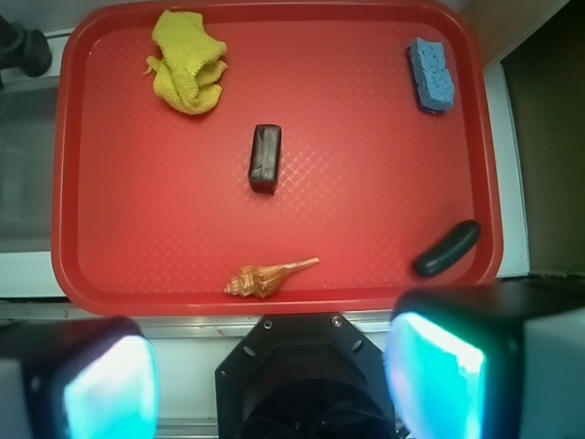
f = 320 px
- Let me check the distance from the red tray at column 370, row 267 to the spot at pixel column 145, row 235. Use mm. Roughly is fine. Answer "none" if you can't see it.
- The estimated distance from the spot at pixel column 145, row 235 to the red tray at column 370, row 267 is 204 mm.
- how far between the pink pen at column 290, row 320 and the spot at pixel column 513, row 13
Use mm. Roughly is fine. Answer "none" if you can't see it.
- none
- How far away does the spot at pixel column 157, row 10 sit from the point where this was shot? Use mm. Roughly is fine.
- The estimated depth of the spot at pixel column 157, row 10 from the camera is 287 mm.
